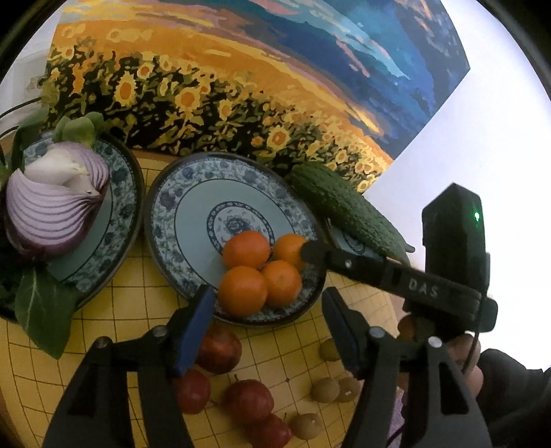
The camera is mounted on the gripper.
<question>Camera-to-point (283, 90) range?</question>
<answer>~0.176 m.</answer>
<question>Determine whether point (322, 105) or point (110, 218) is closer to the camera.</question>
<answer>Point (110, 218).</answer>
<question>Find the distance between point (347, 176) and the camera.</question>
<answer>~0.313 m.</answer>
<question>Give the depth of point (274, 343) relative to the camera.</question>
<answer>~0.155 m.</answer>
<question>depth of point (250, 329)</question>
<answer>~0.151 m.</answer>
